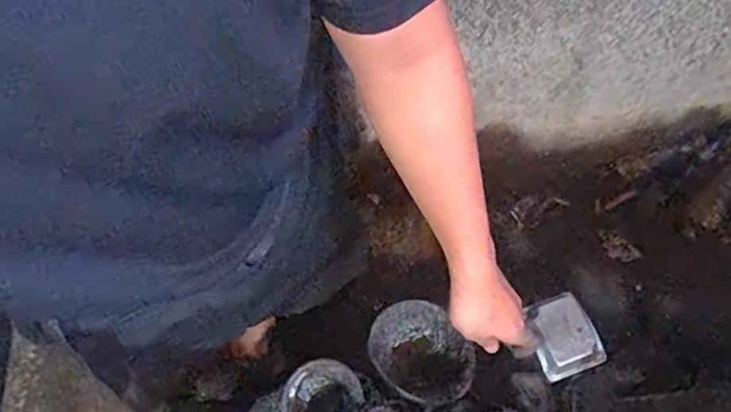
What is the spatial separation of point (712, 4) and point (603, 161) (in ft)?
1.78

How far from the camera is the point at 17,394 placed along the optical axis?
128.9 cm

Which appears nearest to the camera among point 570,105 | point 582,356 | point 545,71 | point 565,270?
point 582,356

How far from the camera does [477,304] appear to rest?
21.93 inches

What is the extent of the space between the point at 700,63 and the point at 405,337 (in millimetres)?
867

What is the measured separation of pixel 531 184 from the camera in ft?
5.12

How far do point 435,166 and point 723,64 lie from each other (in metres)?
1.00

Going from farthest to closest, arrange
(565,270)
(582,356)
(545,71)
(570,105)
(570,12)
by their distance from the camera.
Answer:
(565,270)
(570,105)
(545,71)
(570,12)
(582,356)

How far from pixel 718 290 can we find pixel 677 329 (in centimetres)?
12.8

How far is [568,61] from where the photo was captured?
1.17 m

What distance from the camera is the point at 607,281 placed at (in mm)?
1517

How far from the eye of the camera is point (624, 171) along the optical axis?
4.993ft

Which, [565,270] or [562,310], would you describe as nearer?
[562,310]

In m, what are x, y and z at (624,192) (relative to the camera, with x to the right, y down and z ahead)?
(0.641, -0.034, 1.529)

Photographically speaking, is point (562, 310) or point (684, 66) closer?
point (562, 310)

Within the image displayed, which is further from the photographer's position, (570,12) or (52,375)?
(52,375)

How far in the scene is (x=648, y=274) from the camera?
1.50 metres

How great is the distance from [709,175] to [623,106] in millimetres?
305

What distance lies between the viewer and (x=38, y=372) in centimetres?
132.8

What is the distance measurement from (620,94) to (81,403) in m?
1.32

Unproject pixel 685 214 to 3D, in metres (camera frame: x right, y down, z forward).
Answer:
(0.761, 0.020, 1.473)

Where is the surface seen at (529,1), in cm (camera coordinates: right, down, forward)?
(26.6, -33.0, 100.2)

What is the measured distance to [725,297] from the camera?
4.655 feet
